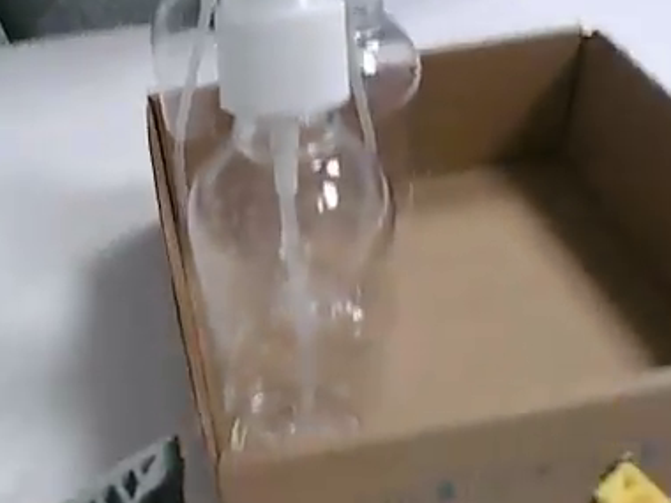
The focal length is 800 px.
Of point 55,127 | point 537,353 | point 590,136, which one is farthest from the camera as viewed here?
point 55,127

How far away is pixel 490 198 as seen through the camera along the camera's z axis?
31.2cm

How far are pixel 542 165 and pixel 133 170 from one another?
0.557 feet

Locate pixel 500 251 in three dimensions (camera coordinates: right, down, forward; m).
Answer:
(0.058, 0.000, 0.290)

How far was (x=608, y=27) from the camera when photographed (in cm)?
42.2

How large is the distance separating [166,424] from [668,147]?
0.179 metres

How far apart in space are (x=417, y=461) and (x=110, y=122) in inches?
10.42

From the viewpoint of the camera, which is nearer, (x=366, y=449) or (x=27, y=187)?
(x=366, y=449)

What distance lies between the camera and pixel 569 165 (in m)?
0.323

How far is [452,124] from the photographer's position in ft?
1.014

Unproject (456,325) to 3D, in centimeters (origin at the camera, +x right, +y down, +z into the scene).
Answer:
(3.9, 2.4, 26.2)

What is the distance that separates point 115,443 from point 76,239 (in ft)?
0.354

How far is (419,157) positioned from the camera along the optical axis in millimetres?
318

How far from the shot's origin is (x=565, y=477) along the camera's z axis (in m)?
0.190

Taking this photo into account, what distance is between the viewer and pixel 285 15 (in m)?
0.151

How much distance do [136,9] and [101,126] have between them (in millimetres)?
107

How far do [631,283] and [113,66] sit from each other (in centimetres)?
27.9

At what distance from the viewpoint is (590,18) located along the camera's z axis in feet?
1.411

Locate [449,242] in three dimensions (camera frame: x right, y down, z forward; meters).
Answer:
(0.041, -0.003, 0.294)

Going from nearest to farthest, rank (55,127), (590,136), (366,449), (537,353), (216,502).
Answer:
(366,449), (216,502), (537,353), (590,136), (55,127)

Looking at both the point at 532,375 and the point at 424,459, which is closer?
the point at 424,459

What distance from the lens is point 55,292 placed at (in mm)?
285

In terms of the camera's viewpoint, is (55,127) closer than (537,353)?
No
